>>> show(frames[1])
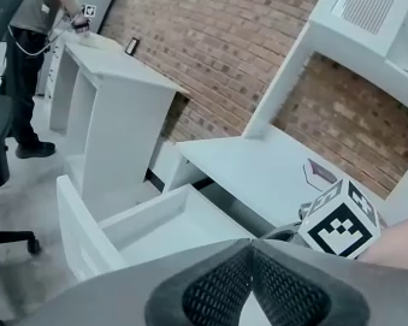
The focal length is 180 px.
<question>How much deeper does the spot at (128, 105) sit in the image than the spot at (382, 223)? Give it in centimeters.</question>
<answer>Around 44.2 cm, I think.</answer>
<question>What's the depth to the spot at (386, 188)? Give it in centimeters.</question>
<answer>61.2 cm from the camera.</answer>
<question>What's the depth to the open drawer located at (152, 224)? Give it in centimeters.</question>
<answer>The camera is 43.0 cm from the open drawer located at (152, 224).</answer>
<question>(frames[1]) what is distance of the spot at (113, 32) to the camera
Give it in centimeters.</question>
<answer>156.1 cm, roughly.</answer>
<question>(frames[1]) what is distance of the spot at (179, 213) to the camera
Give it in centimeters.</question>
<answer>Around 50.6 cm.</answer>
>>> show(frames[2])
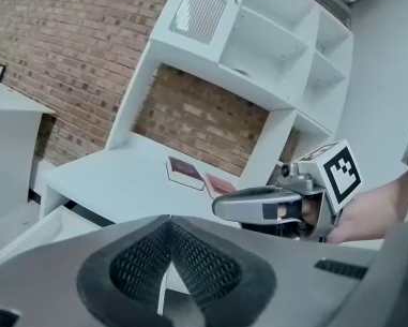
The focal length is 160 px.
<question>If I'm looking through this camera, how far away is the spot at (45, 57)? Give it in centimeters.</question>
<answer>About 62.6 cm.</answer>
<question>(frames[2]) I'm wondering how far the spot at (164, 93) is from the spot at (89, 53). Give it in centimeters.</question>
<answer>About 58.1 cm, straight-line.</answer>
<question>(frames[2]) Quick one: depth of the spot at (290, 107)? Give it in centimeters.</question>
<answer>The depth is 70.3 cm.</answer>
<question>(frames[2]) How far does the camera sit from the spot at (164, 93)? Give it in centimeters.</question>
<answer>Its depth is about 85.4 cm.</answer>
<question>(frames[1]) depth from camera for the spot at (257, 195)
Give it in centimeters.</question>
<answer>35.1 cm, roughly.</answer>
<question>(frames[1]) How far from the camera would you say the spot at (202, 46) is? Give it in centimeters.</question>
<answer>Close to 105.3 cm.</answer>
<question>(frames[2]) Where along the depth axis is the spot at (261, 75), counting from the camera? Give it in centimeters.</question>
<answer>About 84.8 cm.</answer>
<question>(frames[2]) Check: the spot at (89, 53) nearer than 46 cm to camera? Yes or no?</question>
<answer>No</answer>
